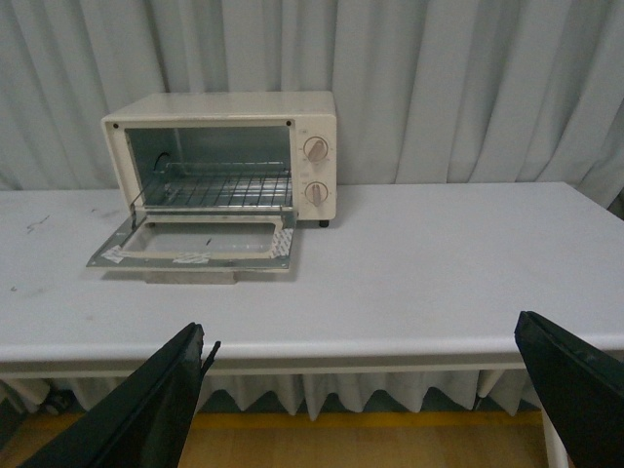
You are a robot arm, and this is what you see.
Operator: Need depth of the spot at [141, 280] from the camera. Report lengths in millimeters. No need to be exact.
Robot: around 564 millimeters
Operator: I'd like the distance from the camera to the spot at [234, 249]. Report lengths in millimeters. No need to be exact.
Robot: around 605 millimeters
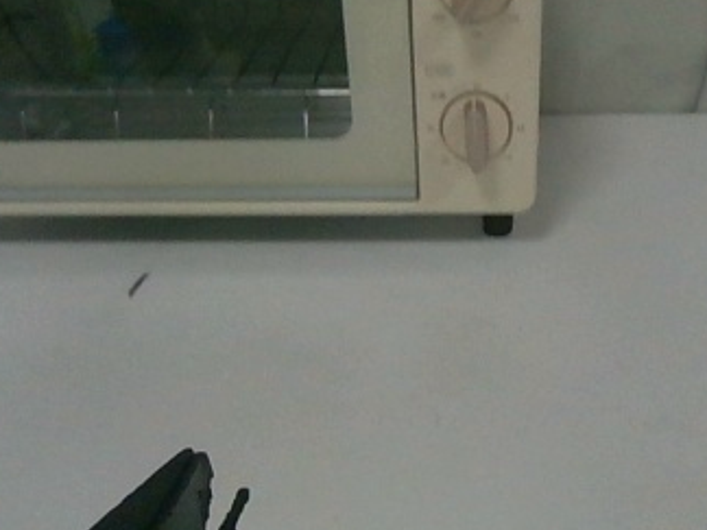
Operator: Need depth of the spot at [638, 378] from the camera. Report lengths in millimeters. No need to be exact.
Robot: around 434 millimeters
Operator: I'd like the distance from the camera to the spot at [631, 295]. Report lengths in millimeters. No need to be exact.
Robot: around 502 millimeters
